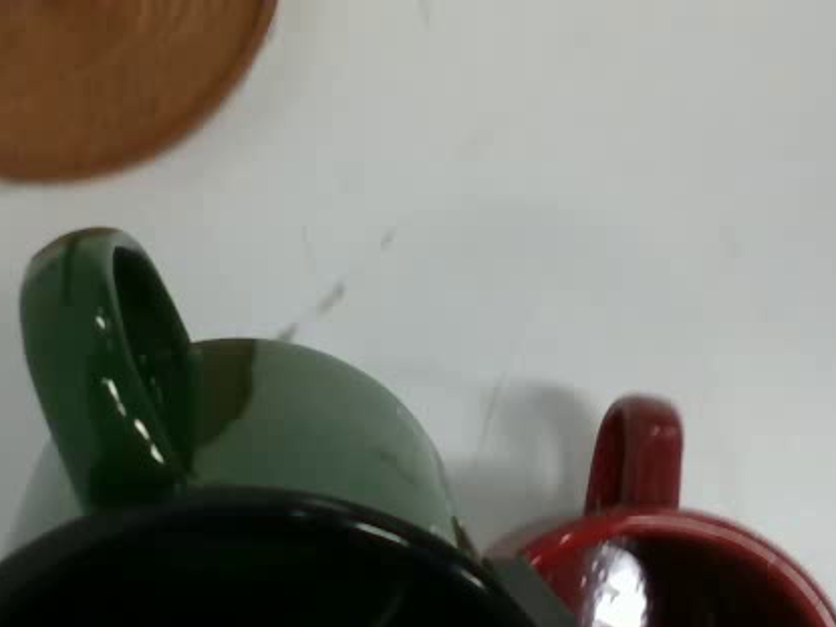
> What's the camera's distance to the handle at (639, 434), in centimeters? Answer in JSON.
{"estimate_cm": 34.5}
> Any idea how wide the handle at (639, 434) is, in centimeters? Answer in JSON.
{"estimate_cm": 2.4}
